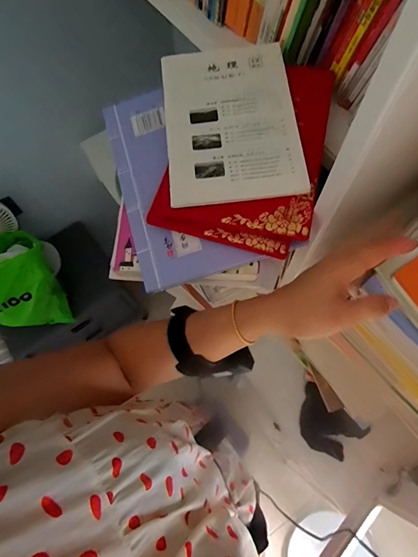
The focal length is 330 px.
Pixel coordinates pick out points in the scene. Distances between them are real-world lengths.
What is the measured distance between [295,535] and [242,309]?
1303mm

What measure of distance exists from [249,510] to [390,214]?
1.549 feet

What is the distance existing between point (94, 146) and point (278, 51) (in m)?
0.939

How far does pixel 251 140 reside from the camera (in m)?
0.368

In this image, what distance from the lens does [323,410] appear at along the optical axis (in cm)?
74.0

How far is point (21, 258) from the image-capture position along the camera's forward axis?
101.7 centimetres

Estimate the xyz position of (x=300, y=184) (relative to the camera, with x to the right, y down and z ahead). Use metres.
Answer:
(0.094, -0.097, 0.344)

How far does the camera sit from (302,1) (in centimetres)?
35.0

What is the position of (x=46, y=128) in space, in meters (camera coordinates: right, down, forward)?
(-0.447, -0.413, 0.919)

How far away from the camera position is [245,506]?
1.369 ft

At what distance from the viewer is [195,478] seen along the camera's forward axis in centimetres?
32.9

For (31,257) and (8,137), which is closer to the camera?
(8,137)

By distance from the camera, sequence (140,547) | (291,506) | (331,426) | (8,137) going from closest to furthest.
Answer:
(140,547) < (331,426) < (8,137) < (291,506)

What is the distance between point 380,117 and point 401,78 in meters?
0.028

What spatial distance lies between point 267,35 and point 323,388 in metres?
0.658

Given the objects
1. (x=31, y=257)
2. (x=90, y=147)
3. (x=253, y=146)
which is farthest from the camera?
(x=90, y=147)

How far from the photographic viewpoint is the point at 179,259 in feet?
1.239

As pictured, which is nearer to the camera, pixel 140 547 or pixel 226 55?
pixel 140 547

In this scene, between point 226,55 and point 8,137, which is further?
point 8,137

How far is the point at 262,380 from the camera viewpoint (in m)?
1.321

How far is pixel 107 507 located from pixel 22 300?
41.77 inches

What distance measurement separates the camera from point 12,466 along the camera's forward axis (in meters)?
0.199

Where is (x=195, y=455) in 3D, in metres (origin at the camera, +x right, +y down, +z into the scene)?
(-0.014, 0.182, 0.342)
